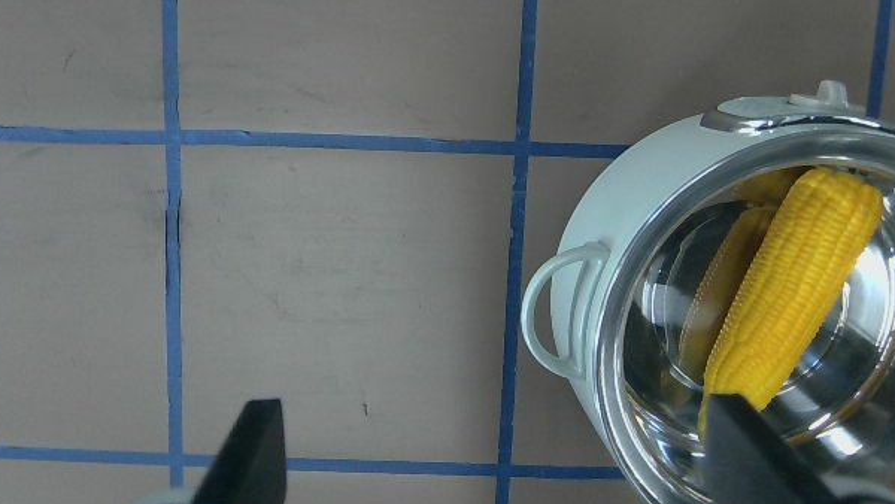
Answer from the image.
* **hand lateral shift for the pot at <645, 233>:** 9.2 centimeters to the right
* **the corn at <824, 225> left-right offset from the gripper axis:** 20.8 centimeters to the right
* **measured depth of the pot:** 34.4 centimeters
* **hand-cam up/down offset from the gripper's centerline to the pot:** 0.4 centimeters up
